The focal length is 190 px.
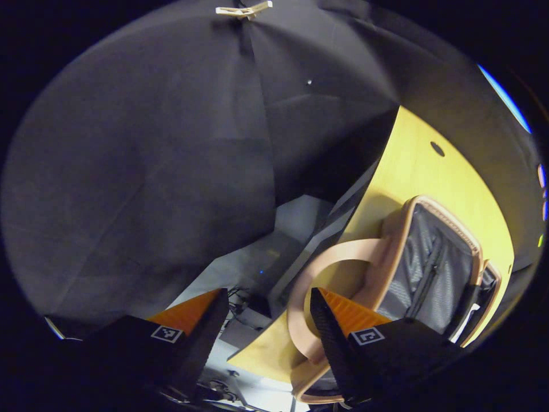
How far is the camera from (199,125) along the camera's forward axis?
291 mm

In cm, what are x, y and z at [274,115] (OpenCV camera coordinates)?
(-0.2, -25.2, 40.8)

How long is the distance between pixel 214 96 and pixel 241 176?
0.23 metres

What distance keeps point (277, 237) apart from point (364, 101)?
2.544ft

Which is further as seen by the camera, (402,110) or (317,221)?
(317,221)

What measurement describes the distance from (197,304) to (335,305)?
0.318ft

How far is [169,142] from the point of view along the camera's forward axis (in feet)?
0.92

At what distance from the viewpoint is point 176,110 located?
243 millimetres

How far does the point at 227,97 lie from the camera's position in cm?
28.0

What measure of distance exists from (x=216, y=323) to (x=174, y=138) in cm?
32.6

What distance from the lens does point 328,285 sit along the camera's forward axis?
19.3 cm

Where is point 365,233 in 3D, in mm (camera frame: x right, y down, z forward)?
(127, 44, 235)

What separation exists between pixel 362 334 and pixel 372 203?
0.23 meters

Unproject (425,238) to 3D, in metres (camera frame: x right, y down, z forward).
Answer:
(0.193, 0.045, 0.173)

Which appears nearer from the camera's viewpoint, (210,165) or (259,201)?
(210,165)

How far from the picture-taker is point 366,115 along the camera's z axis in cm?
47.4

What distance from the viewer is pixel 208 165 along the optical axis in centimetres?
36.3

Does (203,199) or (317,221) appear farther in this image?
(317,221)

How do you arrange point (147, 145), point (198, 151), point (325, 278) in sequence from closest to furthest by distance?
point (325, 278), point (147, 145), point (198, 151)

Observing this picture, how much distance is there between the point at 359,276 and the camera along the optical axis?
0.645 ft

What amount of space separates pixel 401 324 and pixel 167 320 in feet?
0.43

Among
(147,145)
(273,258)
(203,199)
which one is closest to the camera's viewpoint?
(147,145)

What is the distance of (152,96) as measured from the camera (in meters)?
0.20
